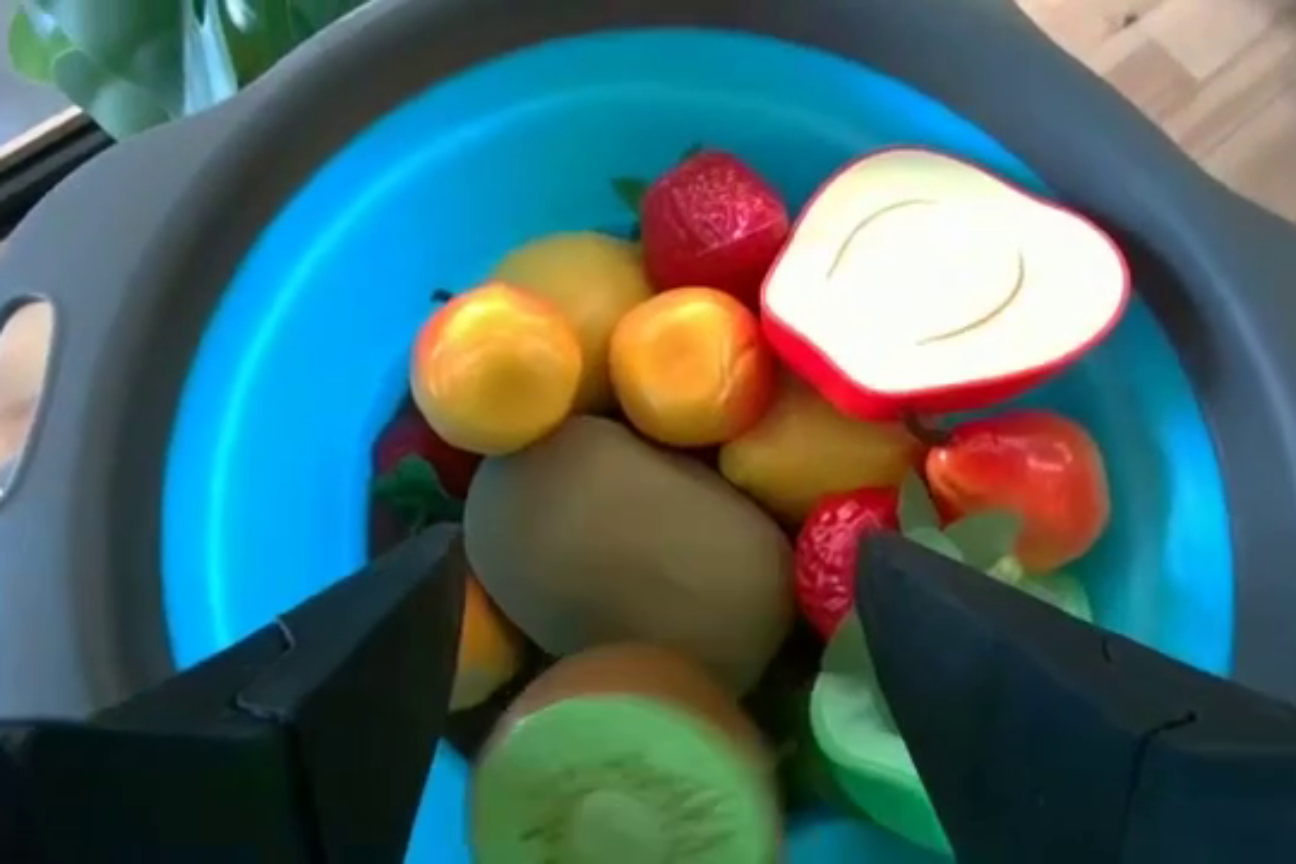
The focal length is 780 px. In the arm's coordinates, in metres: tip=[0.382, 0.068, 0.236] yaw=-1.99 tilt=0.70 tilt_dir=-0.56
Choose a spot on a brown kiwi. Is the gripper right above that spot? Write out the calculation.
Brown kiwi: at (632, 541)
Where the gripper would land: (621, 606)
Offset right in the picture ≈ 0.001 m
Offset up in the picture ≈ 0.012 m
Picture right, in the arm's axes = (cos(yaw), sin(yaw)) = (cos(-1.99), sin(-1.99)) = (-0.407, -0.913)
Picture up, in the arm's axes = (-sin(yaw), cos(yaw)) = (0.913, -0.407)
Move = offset right * picture right + offset up * picture up = 0.001 * (-0.407, -0.913) + 0.012 * (0.913, -0.407) = (0.011, -0.006) m
Goal = tip + move = (0.382, 0.068) + (0.011, -0.006) = (0.393, 0.062) m
Distance to move = sqrt(0.011^2 + (-0.006)^2) = 0.013 m
Lined up (within 0.02 m)? 0.013 < 0.02, so yes
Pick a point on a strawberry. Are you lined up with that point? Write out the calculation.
Strawberry: at (716, 219)
Where the gripper would land: (621, 606)
Offset right in the picture ≈ 0.018 m
Offset up in the picture ≈ 0.073 m
Picture right, in the arm's axes = (cos(yaw), sin(yaw)) = (cos(-1.99), sin(-1.99)) = (-0.407, -0.913)
Picture up, in the arm's axes = (-sin(yaw), cos(yaw)) = (0.913, -0.407)
Move = offset right * picture right + offset up * picture up = 0.018 * (-0.407, -0.913) + 0.073 * (0.913, -0.407) = (0.059, -0.046) m
Goal = tip + move = (0.382, 0.068) + (0.059, -0.046) = (0.441, 0.022) m
Distance to move = sqrt(0.059^2 + (-0.046)^2) = 0.075 m
Lined up (within 0.02 m)? 0.075 >= 0.02, so no
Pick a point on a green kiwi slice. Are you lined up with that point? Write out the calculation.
Green kiwi slice: at (620, 757)
Where the gripper would land: (621, 606)
Offset right in the picture ≈ -0.003 m
Offset up in the picture ≈ -0.025 m
Picture right, in the arm's axes = (cos(yaw), sin(yaw)) = (cos(-1.99), sin(-1.99)) = (-0.407, -0.913)
Picture up, in the arm's axes = (-sin(yaw), cos(yaw)) = (0.913, -0.407)
Move = offset right * picture right + offset up * picture up = -0.003 * (-0.407, -0.913) + (-0.025) * (0.913, -0.407) = (-0.022, 0.013) m
Goal = tip + move = (0.382, 0.068) + (-0.022, 0.013) = (0.360, 0.081) m
Distance to move = sqrt((-0.022)^2 + 0.013^2) = 0.026 m
Lined up (within 0.02 m)? 0.026 >= 0.02, so no
